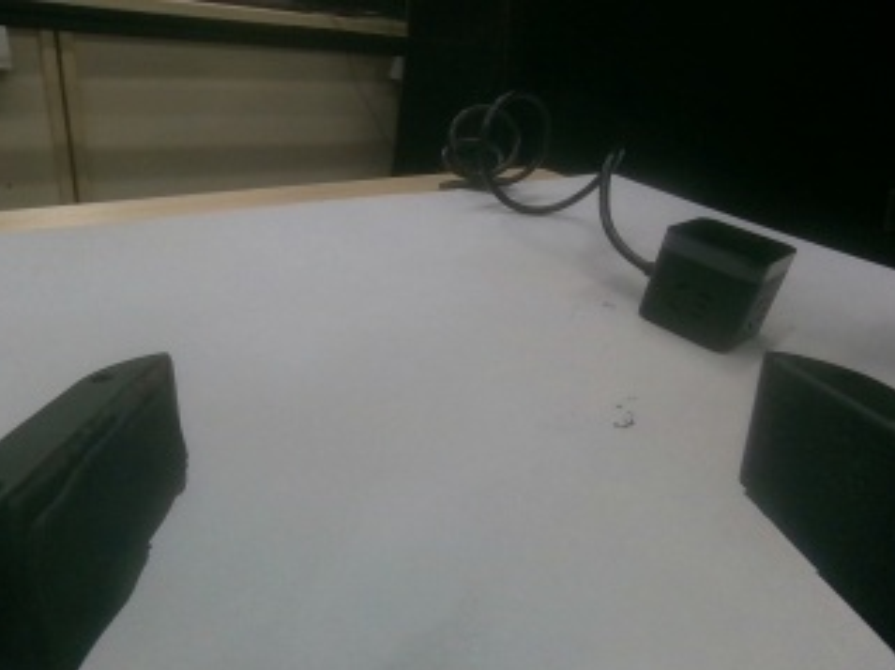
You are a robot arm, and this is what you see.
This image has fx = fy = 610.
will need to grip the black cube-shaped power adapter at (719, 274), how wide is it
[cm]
7 cm.
